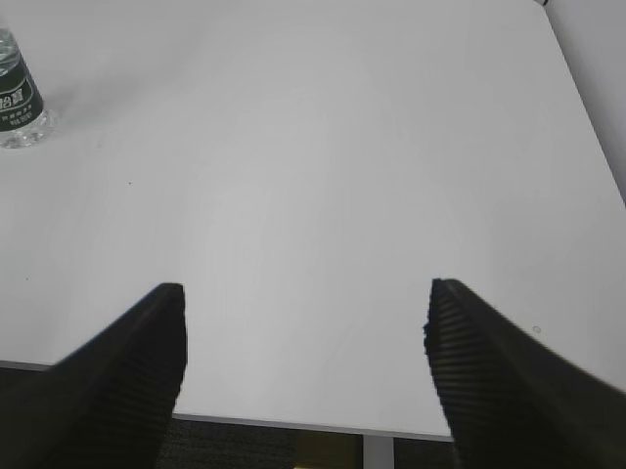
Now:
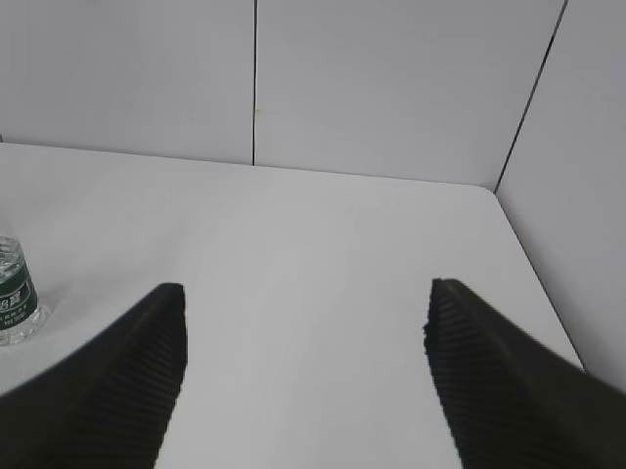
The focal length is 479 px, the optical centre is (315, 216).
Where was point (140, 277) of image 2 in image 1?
[149, 85]
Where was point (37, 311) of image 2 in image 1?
[44, 114]
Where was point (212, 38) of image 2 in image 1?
out of view
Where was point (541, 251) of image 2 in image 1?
[588, 72]
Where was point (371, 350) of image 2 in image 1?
[393, 167]
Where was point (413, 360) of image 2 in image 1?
[437, 178]
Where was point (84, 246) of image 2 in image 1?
[86, 51]
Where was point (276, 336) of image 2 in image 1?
[295, 151]
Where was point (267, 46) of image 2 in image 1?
out of view
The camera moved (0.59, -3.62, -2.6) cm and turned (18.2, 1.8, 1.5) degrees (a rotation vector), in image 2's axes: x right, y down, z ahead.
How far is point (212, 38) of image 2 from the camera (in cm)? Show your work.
Same point in image 1: out of view, so can't triangulate
Depth ≈ 67.4 cm
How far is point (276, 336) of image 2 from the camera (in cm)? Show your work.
Same point in image 1: (295, 151)
Lens distortion: small
Without the rotation = (295, 151) rotated by (-18.2, -1.8, -1.5) degrees = (280, 305)
Shift in y = 305 − 336 = -31 px
Pixels from centre = 305 − 216 = 89 px
Depth = (focal length × move down − pixels from centre × move ahead) / shift = (479 × (-3.62) − 89 × (-2.6)) / (-31) = (-1733.98 − (-231.4)) / (-31) = -1502.58 / (-31) = 48.5 cm
